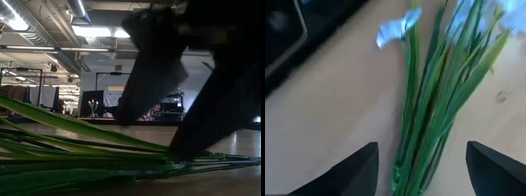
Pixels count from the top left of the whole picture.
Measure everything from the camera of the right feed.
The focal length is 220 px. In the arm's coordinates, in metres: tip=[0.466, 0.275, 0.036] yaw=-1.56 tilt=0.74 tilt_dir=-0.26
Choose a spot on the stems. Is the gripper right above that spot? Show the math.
Stems: at (420, 143)
Going straight down, the gripper lands at: (408, 160)
Offset right in the image ≈ 0.008 m
Offset up in the image ≈ 0.011 m
Image right, in the arm's axes = (cos(yaw), sin(yaw)) = (cos(-1.56), sin(-1.56)) = (0.011, -1.000)
Image up, in the arm's axes = (-sin(yaw), cos(yaw)) = (1.000, 0.011)
Move = offset right × image right + offset up × image up = 0.008 × (0.011, -1.000) + 0.011 × (1.000, 0.011) = (0.011, -0.008) m
Goal = tip + move = (0.466, 0.275) + (0.011, -0.008) = (0.477, 0.267) m
Distance to move = √(0.011² + (-0.008)²) = 0.014 m
Lined up (within 0.02 m)? 0.014 < 0.02, so yes
